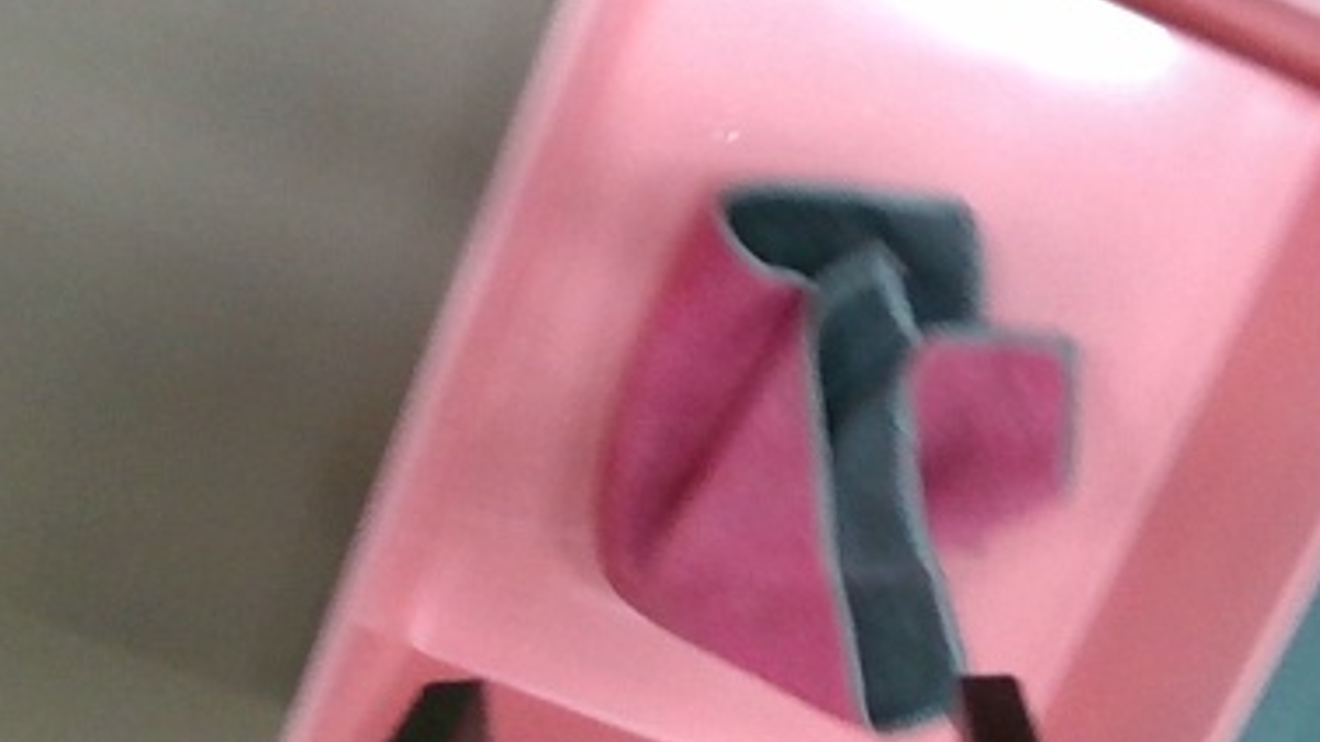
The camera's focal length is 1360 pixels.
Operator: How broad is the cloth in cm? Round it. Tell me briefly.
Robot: Around 14 cm across.
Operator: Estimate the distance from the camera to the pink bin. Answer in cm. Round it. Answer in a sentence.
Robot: I'd say 45 cm.
